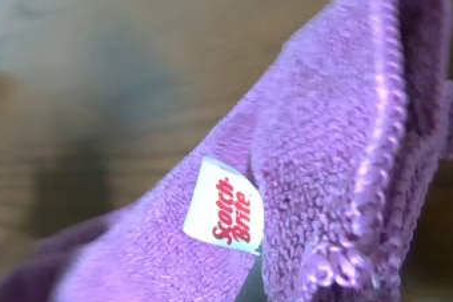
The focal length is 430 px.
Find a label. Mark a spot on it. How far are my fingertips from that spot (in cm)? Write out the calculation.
Where the fingertips would meet: pixel (285, 288), depth: about 9.5 cm
Label: pixel (224, 222), depth: about 16.0 cm
Forward = object depth - fingertip depth = 16.0 - 9.5 = 6.5 cm
Right of the fingertips: about -2.3 cm
Down from the fingertips: about 0.0 cm
Straight-line distance = sqrt(forward^2 + right^2 + down^2) = sqrt(6.5^2 + (-2.3)^2 + 0.0^2) = 6.9 cm
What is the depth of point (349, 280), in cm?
7.4
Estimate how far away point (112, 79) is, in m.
0.293
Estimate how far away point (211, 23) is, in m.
0.252
